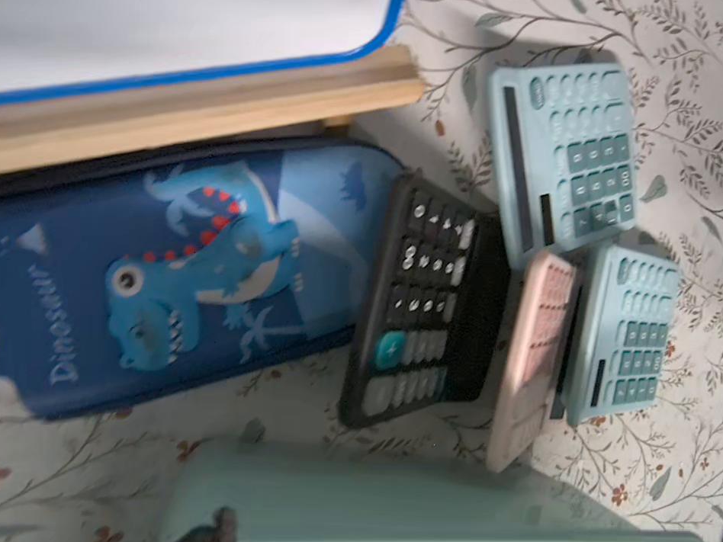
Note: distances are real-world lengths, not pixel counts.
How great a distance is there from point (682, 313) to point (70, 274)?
43.5 centimetres

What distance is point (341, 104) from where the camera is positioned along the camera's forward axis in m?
0.22

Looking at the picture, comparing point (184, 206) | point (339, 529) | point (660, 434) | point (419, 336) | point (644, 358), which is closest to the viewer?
point (339, 529)

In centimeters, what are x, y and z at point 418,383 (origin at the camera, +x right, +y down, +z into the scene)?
(3.4, 6.0, 29.1)

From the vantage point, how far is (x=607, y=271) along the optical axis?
0.31 m

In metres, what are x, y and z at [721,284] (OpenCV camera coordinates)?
(0.332, 0.013, 0.419)

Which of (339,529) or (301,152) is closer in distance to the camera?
(339,529)

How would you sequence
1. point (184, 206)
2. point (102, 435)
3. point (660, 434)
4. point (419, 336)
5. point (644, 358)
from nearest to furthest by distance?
point (184, 206) → point (419, 336) → point (102, 435) → point (644, 358) → point (660, 434)

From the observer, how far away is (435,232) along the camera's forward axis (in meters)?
0.26

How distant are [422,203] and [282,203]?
0.07m

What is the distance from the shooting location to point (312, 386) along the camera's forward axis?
0.33m

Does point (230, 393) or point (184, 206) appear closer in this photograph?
point (184, 206)

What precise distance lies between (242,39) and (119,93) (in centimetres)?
4.5

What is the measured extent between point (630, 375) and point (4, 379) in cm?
37.1

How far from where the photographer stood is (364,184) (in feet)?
0.91

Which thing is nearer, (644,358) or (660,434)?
(644,358)

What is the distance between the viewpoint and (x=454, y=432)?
0.36 meters

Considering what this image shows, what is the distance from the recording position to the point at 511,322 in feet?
1.17

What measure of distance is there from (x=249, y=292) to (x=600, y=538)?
0.20 m

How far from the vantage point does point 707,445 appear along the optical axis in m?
0.44

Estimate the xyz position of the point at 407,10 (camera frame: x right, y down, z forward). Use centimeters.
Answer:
(3.0, -14.9, 31.1)

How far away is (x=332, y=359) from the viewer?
32.5 cm

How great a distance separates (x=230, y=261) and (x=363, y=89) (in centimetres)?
10.2
